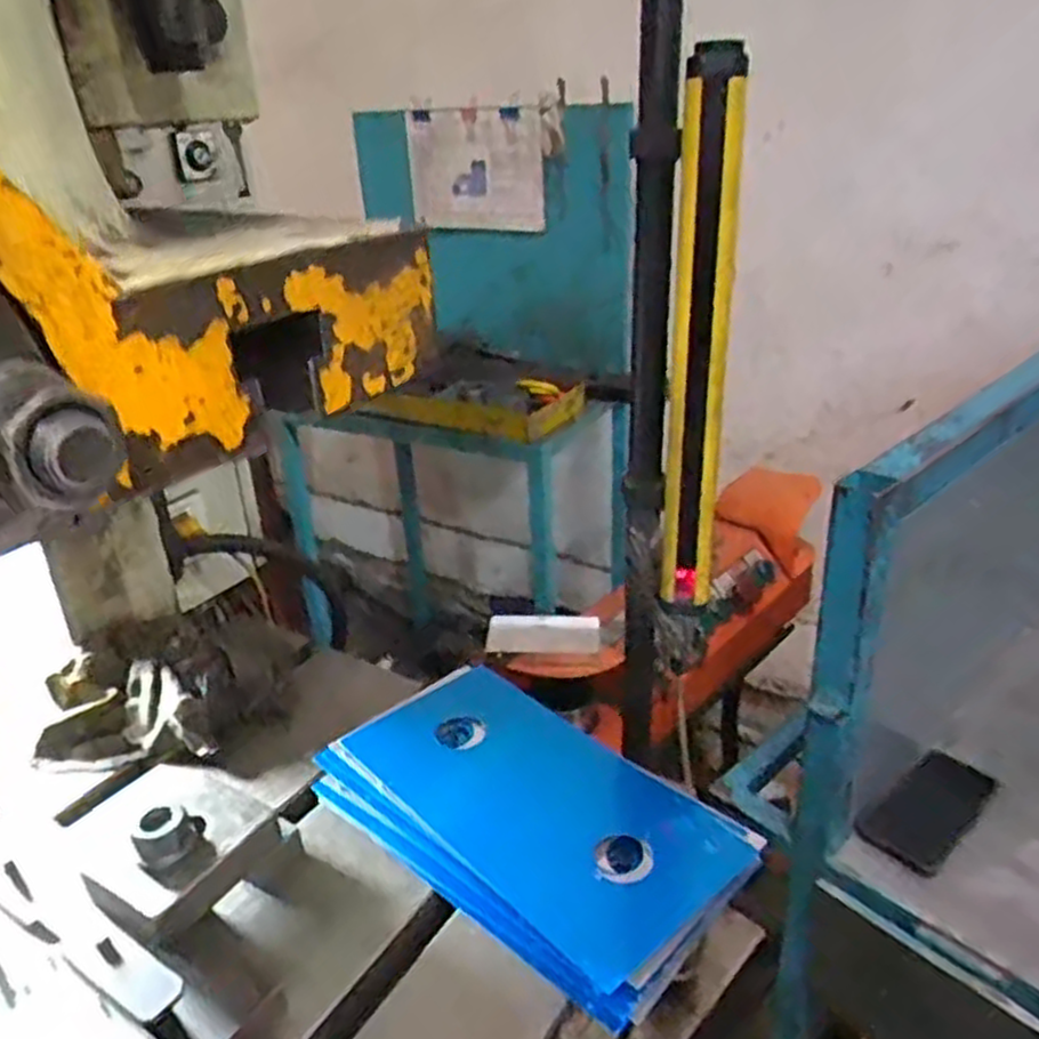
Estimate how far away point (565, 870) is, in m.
0.60
